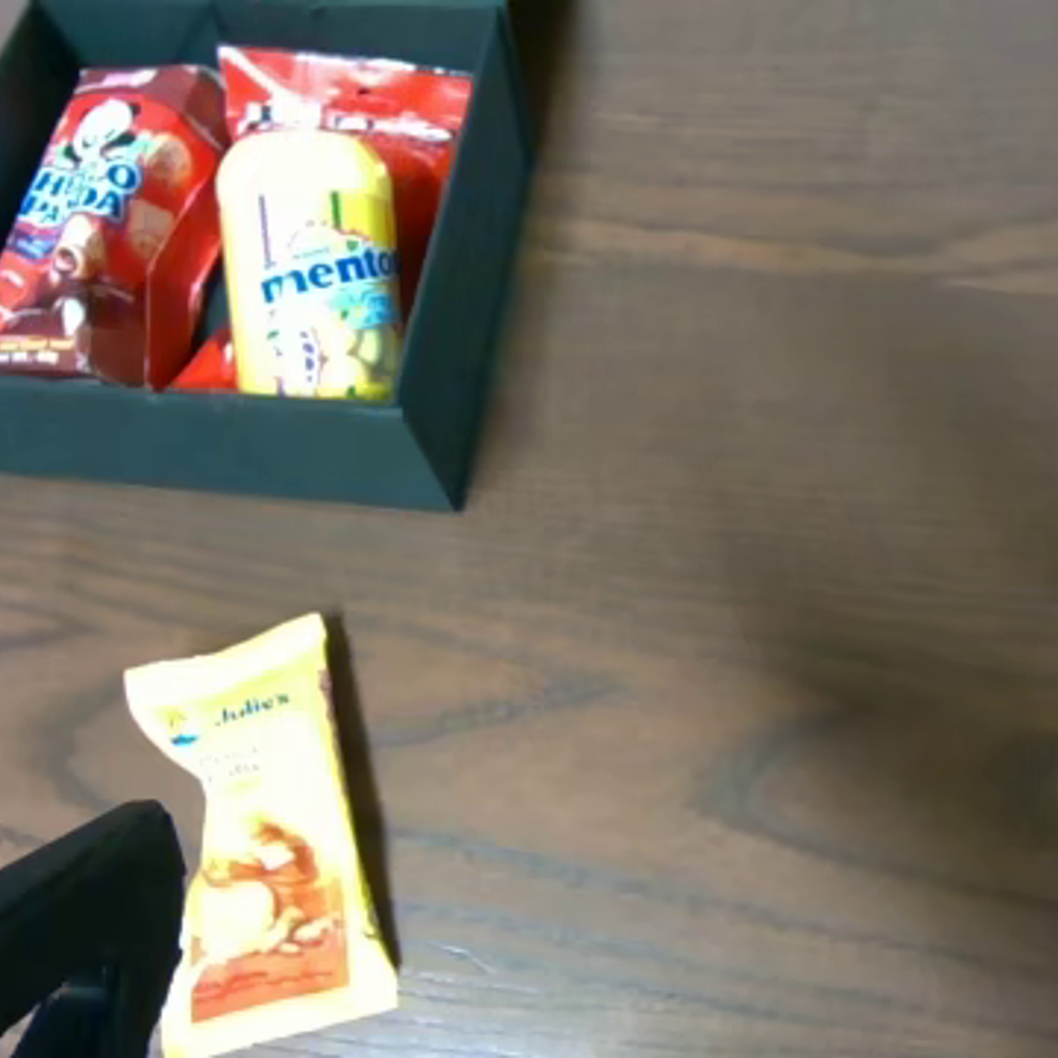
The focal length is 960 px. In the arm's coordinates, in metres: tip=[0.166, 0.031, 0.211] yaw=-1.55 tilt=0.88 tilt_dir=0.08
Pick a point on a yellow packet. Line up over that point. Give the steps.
Yellow packet: pixel (280, 971)
Where the gripper would land: (678, 948)
Error right in the picture: about -0.118 m
Error up in the picture: about -0.009 m
Picture right, in the arm's axes = (cos(yaw), sin(yaw)) = (cos(-1.55), sin(-1.55)) = (0.021, -1.000)
Picture up, in the arm's axes = (-sin(yaw), cos(yaw)) = (1.000, 0.021)
Move = error right * picture right + error up * picture up = -0.118 * (0.021, -1.000) + (-0.009) * (1.000, 0.021) = (-0.011, 0.118) m
Goal = tip + move = (0.166, 0.031) + (-0.011, 0.118) = (0.155, 0.149) m
Length of the move = sqrt((-0.011)^2 + 0.118^2) = 0.119 m
Lined up before moving (within 0.02 m)? 0.119 >= 0.02, so no
